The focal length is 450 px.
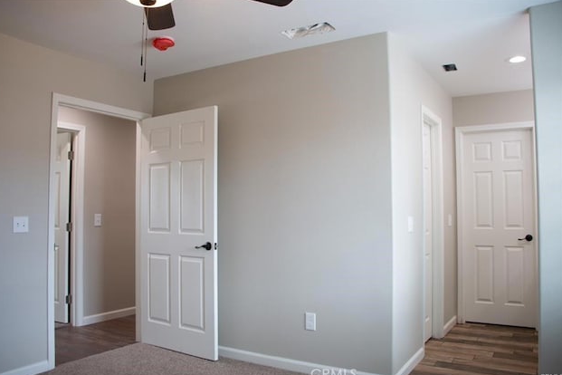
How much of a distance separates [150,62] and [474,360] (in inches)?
145

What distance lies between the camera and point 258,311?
3620mm

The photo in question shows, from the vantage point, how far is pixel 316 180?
11.2 ft

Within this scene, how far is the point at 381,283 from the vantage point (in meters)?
3.11

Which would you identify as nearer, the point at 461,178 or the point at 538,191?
the point at 538,191

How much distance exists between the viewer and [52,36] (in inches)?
129

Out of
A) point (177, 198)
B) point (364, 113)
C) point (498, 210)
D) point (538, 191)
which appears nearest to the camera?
point (538, 191)

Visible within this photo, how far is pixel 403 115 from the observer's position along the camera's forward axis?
11.2 feet

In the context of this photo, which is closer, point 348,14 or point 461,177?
point 348,14

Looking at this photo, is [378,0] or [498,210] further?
[498,210]

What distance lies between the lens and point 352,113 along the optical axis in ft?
10.8

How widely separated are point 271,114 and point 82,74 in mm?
1647

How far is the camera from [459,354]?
3845mm

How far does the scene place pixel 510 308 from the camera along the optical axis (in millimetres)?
4833

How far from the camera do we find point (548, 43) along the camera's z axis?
106 inches

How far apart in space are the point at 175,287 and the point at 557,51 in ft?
10.7

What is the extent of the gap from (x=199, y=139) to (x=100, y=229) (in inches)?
80.2

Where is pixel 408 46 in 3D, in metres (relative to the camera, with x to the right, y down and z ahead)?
(0.99, -1.09, 3.48)

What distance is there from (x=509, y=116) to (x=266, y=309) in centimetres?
337

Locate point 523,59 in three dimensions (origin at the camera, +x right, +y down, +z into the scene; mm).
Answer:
(2037, -1075, 3788)

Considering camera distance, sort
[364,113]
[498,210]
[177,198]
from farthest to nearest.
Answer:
[498,210], [177,198], [364,113]

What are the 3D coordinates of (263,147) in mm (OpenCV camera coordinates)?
(-141, -330, 3680)

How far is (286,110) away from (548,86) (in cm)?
179
